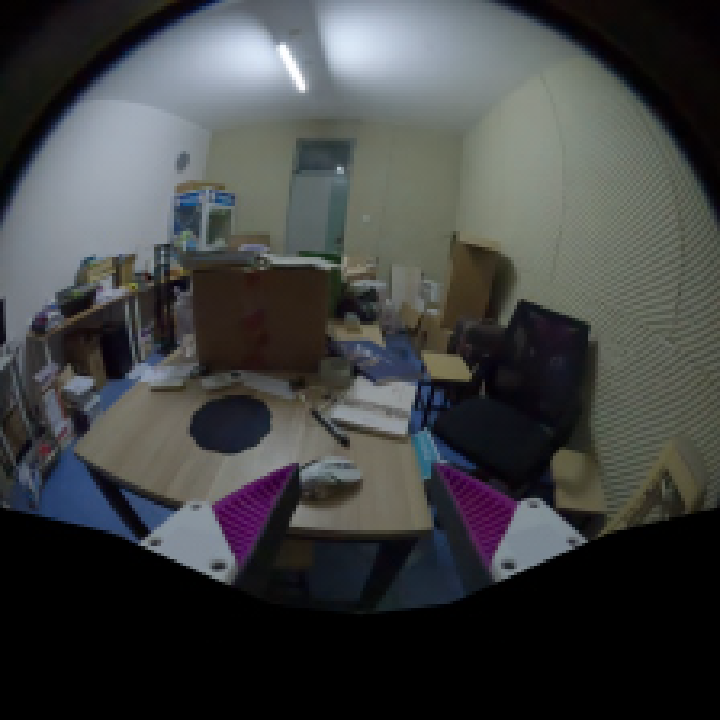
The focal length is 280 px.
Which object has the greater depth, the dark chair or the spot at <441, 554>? the dark chair
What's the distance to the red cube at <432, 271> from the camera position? not found
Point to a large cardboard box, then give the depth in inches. <261, 316>, 30.3 inches
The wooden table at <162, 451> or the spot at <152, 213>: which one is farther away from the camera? the spot at <152, 213>
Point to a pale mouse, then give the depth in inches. <332, 477>, 17.3 inches
